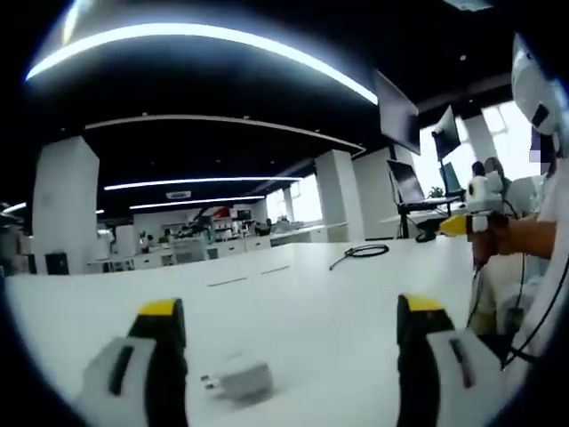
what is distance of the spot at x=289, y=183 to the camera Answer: 645.3 centimeters.
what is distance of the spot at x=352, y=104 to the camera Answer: 303.7 centimeters.
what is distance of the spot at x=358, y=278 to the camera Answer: 40.2 centimeters.
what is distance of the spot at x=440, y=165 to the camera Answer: 130.5 centimeters.
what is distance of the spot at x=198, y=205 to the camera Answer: 611.5 centimeters.
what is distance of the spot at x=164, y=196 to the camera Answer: 524.3 centimeters.
